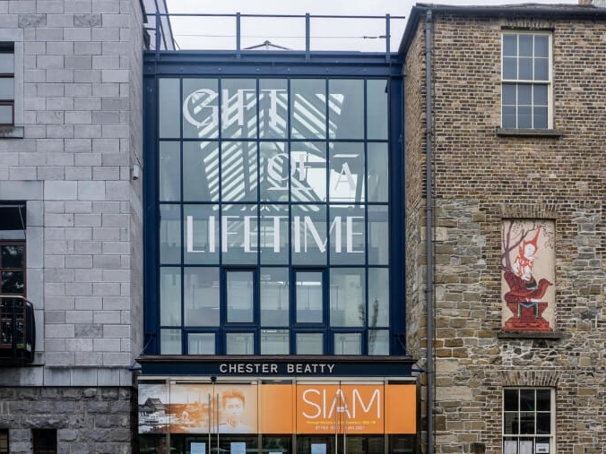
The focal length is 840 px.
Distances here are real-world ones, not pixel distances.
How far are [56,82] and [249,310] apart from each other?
635cm

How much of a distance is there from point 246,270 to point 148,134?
149 inches

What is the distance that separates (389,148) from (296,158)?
2.16 metres

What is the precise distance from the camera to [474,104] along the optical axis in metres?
17.6

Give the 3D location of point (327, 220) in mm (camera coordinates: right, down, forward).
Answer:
(564, -141, 19171)

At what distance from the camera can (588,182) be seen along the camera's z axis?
57.4 feet

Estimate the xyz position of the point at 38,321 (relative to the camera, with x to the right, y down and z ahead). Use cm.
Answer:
(-532, 192, 1717)

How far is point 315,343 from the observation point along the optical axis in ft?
62.0

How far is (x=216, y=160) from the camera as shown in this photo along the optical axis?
19260mm

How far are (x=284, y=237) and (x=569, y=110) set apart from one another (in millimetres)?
6777

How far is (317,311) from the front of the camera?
19.0 metres

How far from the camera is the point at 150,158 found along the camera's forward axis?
1916cm

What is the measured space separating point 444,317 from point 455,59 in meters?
5.41

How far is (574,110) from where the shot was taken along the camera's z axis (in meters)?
17.6

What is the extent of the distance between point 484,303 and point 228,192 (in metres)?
6.23

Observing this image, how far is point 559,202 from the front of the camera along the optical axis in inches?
687

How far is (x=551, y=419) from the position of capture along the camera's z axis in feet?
56.0

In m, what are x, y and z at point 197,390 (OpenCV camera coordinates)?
(-2.13, 3.33, 17.10)
